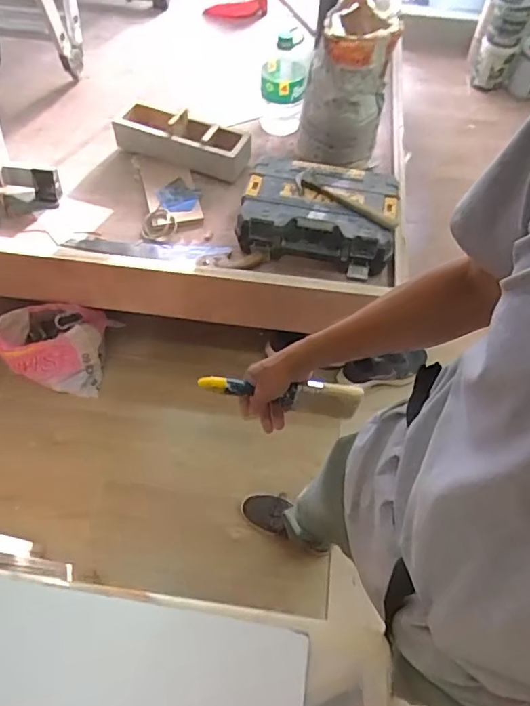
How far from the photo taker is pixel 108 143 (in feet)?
4.86

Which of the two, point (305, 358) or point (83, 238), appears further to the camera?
point (83, 238)

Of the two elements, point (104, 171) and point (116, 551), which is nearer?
point (116, 551)

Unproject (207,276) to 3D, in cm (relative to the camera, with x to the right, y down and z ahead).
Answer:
(-14.8, -19.4, 130.1)

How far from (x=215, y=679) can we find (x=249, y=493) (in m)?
0.89

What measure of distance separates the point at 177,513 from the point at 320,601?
1.416ft

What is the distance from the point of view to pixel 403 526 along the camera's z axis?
0.43 metres

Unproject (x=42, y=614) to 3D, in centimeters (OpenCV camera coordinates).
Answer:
(-21.8, 25.6, 50.1)

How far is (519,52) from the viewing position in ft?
7.18

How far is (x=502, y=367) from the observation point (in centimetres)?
28.7

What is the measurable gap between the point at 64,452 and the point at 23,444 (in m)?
0.12

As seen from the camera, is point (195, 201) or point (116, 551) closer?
point (116, 551)

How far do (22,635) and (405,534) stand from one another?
0.37m

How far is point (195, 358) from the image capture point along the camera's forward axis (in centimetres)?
163.0

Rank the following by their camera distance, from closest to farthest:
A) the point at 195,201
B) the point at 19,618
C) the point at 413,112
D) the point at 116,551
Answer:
the point at 19,618
the point at 116,551
the point at 195,201
the point at 413,112

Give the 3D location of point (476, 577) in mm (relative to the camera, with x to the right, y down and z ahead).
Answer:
(140, 148, 337)

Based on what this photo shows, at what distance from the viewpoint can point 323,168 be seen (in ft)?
4.51

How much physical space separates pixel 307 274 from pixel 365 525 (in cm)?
87.5

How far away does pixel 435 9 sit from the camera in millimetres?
2286

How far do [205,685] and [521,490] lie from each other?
0.38 metres

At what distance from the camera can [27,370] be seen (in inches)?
58.11

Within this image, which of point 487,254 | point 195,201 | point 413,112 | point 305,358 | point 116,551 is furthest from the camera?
point 413,112

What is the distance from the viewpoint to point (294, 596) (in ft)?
4.27
